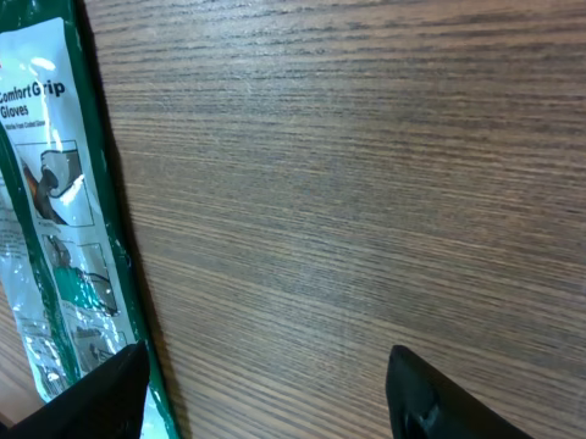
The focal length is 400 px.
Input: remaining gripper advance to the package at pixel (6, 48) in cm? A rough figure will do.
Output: 12
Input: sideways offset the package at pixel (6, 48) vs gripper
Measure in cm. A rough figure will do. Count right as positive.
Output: -12
